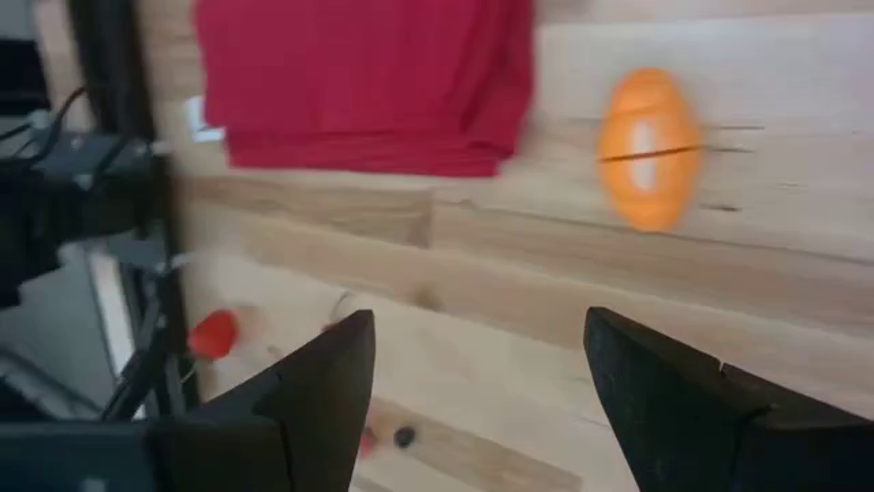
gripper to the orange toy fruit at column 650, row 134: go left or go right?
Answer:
right
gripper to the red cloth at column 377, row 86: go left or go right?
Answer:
left
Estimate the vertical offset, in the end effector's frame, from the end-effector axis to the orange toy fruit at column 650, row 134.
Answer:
3.5 cm up
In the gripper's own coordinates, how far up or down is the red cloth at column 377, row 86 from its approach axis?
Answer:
5.3 cm up
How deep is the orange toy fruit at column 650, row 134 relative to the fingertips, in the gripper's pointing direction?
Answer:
9.8 cm
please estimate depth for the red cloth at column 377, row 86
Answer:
27.1 cm
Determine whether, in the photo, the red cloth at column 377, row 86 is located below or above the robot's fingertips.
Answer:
above
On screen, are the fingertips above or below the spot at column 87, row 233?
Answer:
below
